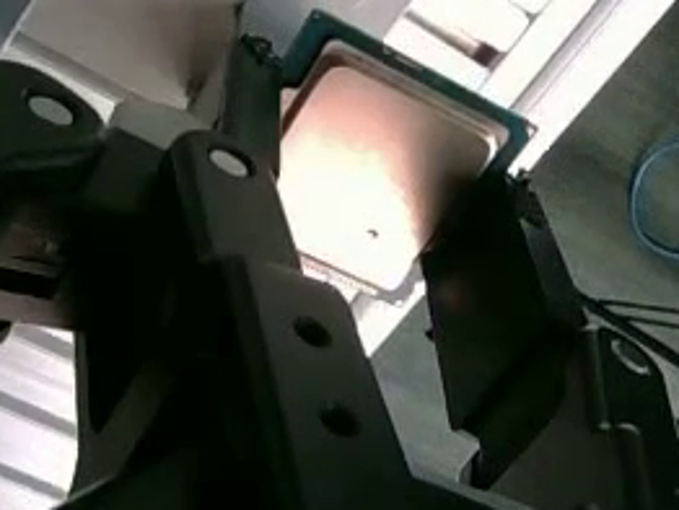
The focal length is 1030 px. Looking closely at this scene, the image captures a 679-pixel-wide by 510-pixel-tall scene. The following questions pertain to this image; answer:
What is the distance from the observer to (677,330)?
4.795 feet

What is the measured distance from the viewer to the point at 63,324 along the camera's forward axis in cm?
11.0

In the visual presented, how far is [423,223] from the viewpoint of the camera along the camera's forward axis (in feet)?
0.51

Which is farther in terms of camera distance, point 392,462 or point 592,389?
point 592,389

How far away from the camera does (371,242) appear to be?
157 millimetres

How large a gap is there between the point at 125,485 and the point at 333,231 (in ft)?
0.28

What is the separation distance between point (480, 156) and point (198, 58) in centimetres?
21.8

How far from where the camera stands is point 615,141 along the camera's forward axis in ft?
4.44

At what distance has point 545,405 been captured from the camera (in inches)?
4.90

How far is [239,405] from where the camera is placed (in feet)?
0.27

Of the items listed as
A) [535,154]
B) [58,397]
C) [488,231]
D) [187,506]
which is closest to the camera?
[187,506]

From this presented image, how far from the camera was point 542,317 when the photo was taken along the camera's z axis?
0.13 m

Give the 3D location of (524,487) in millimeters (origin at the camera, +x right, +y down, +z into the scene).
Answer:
(20, 25, 114)

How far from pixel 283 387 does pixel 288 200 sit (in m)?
0.07

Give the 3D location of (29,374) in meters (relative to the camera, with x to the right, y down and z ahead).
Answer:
(-0.133, 0.051, 0.436)

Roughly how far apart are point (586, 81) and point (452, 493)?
11.87 inches

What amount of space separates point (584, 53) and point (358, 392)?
300 millimetres

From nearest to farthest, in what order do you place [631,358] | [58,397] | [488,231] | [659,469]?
1. [659,469]
2. [631,358]
3. [488,231]
4. [58,397]

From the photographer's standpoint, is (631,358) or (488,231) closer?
(631,358)

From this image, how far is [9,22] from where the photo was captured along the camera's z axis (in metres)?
0.31

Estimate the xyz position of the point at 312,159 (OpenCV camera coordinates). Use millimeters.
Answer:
(-4, -14, 148)

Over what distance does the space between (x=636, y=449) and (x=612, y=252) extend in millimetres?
1401

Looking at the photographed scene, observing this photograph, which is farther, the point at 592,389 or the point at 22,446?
the point at 22,446
